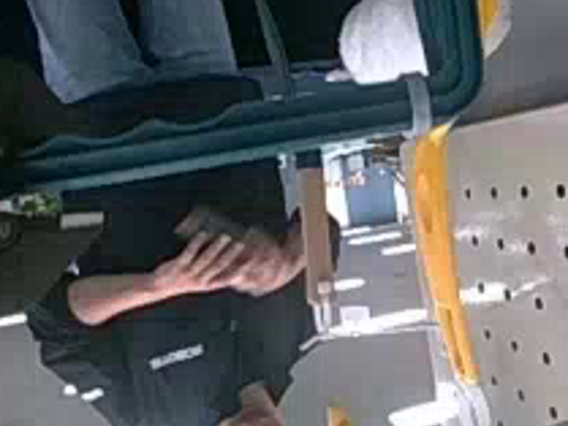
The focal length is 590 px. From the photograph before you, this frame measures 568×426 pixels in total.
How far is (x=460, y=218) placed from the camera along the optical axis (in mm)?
357

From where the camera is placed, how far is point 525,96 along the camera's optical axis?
32.9 centimetres

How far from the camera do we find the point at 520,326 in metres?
0.309

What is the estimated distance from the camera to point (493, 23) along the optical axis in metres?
0.173

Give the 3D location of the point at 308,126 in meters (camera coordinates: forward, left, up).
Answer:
(0.127, -0.006, 0.019)

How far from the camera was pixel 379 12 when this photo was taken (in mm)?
200

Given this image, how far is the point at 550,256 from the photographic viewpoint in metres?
0.273

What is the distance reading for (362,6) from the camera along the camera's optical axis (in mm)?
221

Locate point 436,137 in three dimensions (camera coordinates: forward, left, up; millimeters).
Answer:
(202, -54, 27)

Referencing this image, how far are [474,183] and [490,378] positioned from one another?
0.400ft

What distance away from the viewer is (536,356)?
0.298 metres

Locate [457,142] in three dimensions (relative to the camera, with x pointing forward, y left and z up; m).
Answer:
(0.347, -0.105, 0.043)

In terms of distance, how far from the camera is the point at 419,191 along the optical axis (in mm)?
216

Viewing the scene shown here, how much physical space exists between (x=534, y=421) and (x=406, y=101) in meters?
0.256
